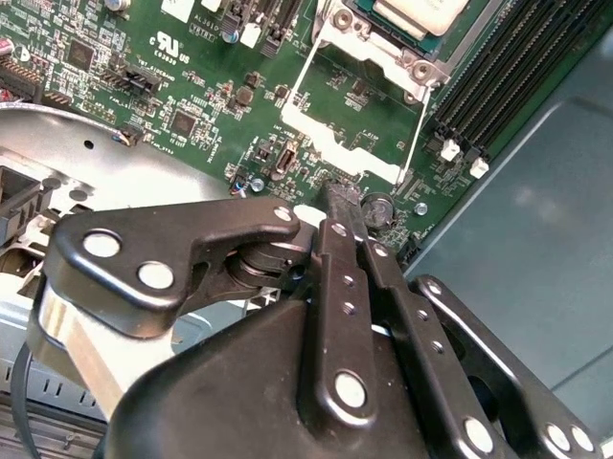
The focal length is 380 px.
(1) Distance of the spot at x=501, y=416 from the lens (inches)?
Solution: around 3.6 inches
(2) Camera-to-spot at x=147, y=101 range (inches)?
Solution: around 8.0 inches
(3) Of the spot at x=71, y=163 and the spot at x=307, y=435, which is a longer way from the camera?
Solution: the spot at x=71, y=163
(4) Between the spot at x=119, y=148 and the spot at x=584, y=355, which is nearer the lens?
Solution: the spot at x=584, y=355
(5) From where this photo was taken, how far away is the spot at x=568, y=192 (inches)?
Solution: around 6.5 inches
(6) Tell me the distance between the spot at x=501, y=416 and the spot at x=307, y=435. (in inches)
Solution: around 2.4 inches
